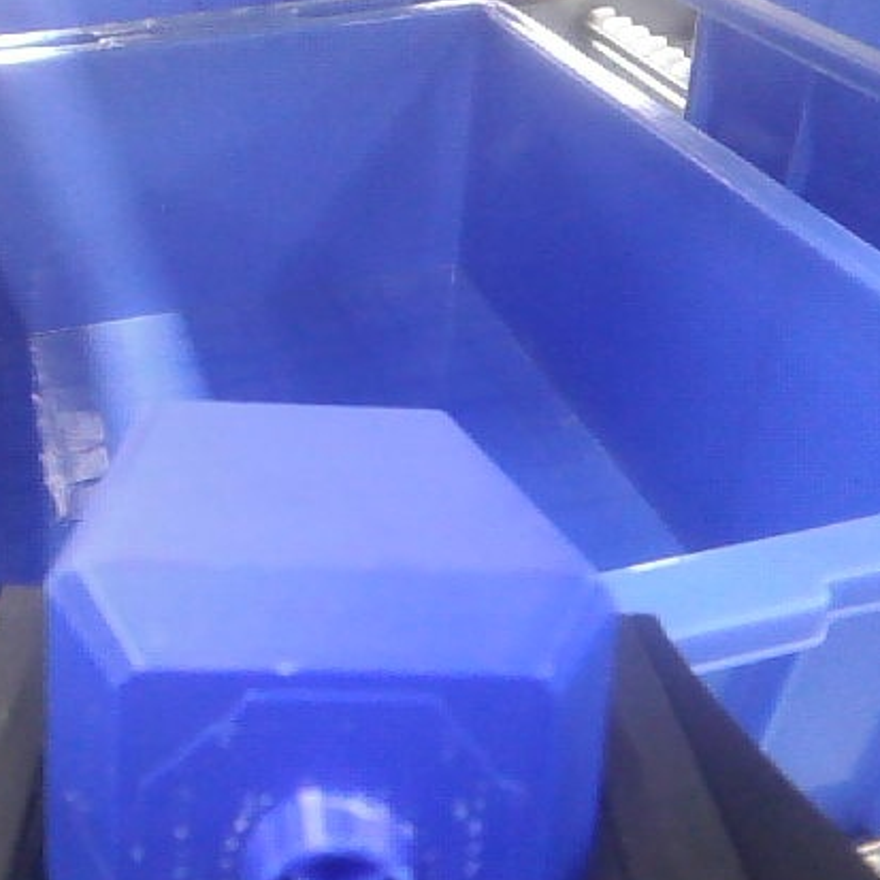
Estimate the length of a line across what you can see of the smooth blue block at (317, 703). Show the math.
Physical size: about 4.1 cm
Edges: (49, 702), (603, 705)
Size in pixels = sqrt((603 - 49)^2 + (705 - 702)^2) = 554 px
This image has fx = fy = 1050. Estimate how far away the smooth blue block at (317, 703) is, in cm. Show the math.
Distance from the camera = focal length * physical size / size in pixels = 1050 * 4.1 / 554 = 7.8 cm
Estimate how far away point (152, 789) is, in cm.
7.1
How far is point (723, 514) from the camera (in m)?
0.451
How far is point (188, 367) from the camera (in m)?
0.631
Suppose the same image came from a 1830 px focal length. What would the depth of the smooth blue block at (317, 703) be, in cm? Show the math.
Distance from the camera = focal length * physical size / size in pixels = 1830 * 4.1 / 554 = 13.5 cm
